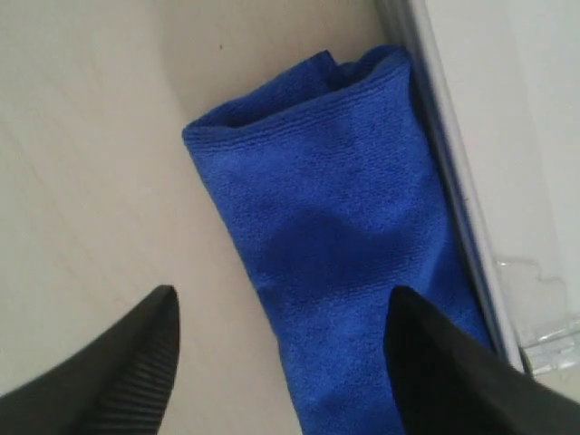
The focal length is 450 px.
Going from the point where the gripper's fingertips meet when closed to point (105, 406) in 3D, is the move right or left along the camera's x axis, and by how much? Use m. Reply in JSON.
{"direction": "left", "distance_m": 0.029}

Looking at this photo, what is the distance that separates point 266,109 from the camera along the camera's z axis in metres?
0.141

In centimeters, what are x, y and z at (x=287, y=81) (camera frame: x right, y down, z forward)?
(0.0, -3.7, 14.1)

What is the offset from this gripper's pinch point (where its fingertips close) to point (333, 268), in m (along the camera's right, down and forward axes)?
(0.015, -0.008, 0.031)

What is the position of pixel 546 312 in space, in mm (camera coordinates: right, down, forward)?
(110, 48, 191)

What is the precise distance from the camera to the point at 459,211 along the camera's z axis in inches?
6.14

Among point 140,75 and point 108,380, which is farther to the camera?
point 140,75

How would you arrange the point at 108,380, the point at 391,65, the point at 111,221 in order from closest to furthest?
1. the point at 108,380
2. the point at 391,65
3. the point at 111,221

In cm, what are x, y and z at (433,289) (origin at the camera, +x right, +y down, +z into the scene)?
(5.2, 3.3, 16.1)

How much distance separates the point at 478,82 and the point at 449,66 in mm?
12

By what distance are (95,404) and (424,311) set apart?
68mm

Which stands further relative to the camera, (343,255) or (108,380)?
(343,255)

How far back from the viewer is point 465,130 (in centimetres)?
17.0

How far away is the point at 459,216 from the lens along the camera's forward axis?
0.515 ft

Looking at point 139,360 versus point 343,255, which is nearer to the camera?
point 139,360

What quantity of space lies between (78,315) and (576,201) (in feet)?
0.699

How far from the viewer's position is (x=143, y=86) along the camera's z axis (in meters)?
0.167

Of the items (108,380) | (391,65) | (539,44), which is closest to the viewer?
(108,380)

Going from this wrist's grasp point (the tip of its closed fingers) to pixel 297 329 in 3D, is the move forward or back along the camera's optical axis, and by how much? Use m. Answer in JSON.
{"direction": "forward", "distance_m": 0.035}

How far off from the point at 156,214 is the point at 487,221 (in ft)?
0.440

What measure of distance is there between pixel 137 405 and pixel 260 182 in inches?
3.02

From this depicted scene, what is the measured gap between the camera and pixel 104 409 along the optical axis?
72mm

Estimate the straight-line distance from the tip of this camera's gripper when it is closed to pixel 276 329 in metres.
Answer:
0.041

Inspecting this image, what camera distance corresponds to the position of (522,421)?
6.2cm

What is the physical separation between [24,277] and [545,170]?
217 mm

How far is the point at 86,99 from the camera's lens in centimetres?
16.9

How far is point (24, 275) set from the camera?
7.52 inches
